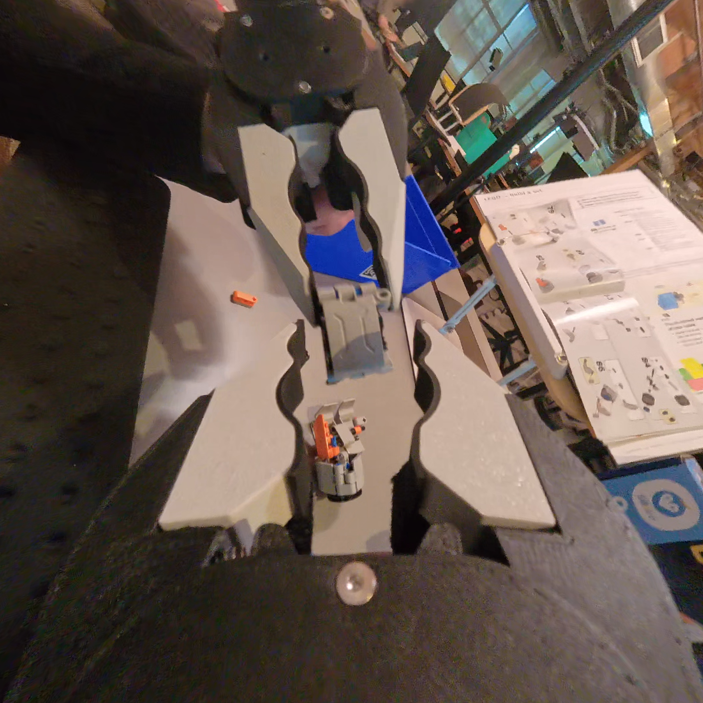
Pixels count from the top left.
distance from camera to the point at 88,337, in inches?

About 8.4 in from the camera.

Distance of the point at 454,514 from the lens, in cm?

Estimated at 6.5 cm.

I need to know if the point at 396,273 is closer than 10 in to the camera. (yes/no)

Yes.

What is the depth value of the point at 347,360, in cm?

Estimated at 15.3 cm.

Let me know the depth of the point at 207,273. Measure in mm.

Approximately 328 mm.

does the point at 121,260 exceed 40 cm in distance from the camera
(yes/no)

No.

